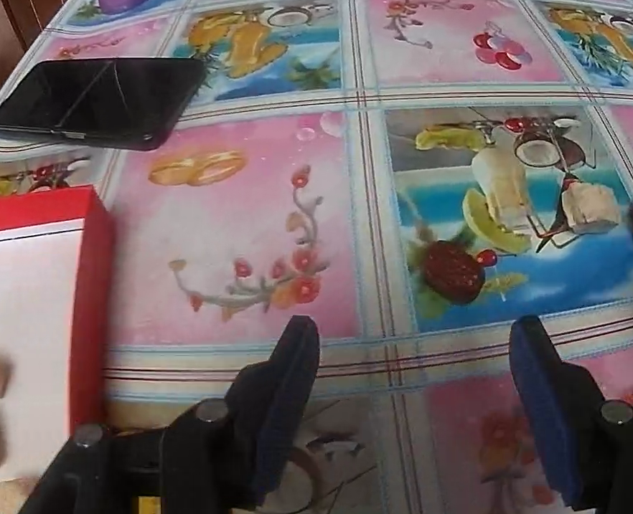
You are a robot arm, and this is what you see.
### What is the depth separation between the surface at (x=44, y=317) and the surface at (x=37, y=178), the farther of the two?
Along the viewing axis, the surface at (x=37, y=178) lies beyond the surface at (x=44, y=317) by 5.8 cm.

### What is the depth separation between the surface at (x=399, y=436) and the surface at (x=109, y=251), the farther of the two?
Along the viewing axis, the surface at (x=109, y=251) lies beyond the surface at (x=399, y=436) by 4.7 cm.

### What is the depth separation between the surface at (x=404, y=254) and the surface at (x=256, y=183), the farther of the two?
Along the viewing axis, the surface at (x=256, y=183) lies beyond the surface at (x=404, y=254) by 2.7 cm.

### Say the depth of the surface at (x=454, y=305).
Relative to the camera, the surface at (x=454, y=305) sits at a depth of 16.8 cm.

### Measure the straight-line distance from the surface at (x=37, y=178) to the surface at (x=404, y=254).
Between the surface at (x=37, y=178) and the surface at (x=404, y=254), the distance is 22.5 cm.

